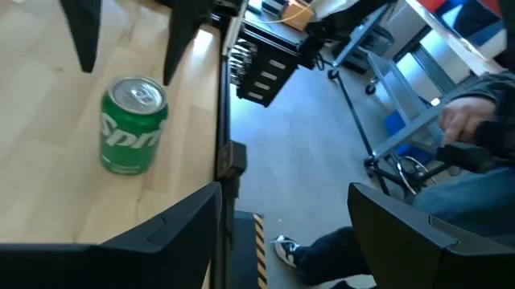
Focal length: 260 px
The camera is 32.7 cm above the table.
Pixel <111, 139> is 7.6 cm above the table.
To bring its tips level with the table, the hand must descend 24.6 cm.
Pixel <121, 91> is 12.3 cm above the table.
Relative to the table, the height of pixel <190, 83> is 0.0 cm.
